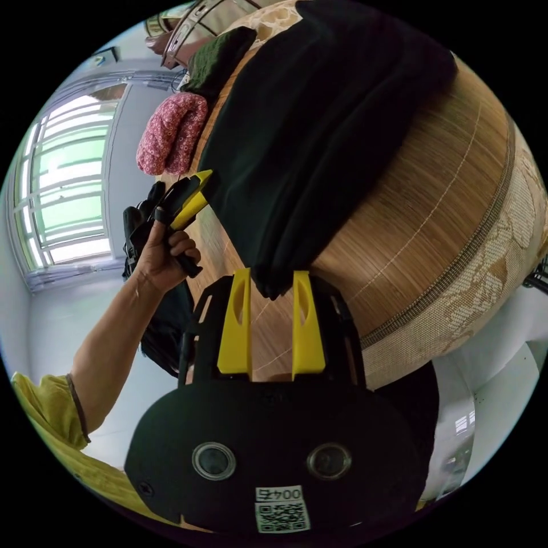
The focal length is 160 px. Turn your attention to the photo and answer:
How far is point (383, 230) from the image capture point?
10.5cm

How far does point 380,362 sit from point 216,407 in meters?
0.145

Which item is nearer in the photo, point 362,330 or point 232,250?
point 362,330

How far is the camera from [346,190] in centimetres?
10.6

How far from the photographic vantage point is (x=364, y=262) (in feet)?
0.399

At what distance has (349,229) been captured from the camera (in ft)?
0.411

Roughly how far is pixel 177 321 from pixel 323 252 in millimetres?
719

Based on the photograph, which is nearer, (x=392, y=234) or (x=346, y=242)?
(x=392, y=234)

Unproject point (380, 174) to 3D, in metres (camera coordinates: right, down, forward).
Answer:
(0.086, -0.083, 0.094)

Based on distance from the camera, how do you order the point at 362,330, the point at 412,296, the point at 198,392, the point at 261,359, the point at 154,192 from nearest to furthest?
1. the point at 198,392
2. the point at 412,296
3. the point at 362,330
4. the point at 261,359
5. the point at 154,192

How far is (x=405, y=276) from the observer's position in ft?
0.322

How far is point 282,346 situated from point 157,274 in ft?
0.721

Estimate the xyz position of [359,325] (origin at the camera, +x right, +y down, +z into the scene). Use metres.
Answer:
(0.080, 0.043, 0.131)

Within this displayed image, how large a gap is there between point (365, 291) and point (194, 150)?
1.903ft

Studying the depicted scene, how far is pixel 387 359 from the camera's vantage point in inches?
4.40

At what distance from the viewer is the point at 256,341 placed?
26.1cm

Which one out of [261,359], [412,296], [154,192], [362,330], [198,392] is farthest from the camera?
[154,192]

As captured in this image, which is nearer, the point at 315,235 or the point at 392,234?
the point at 392,234

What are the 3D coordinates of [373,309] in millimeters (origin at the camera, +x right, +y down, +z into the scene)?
(87, 26, 121)

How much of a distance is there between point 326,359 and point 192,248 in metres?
0.247

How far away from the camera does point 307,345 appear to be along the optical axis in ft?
0.229

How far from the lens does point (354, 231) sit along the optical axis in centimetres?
12.3

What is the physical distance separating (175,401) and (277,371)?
0.727 feet
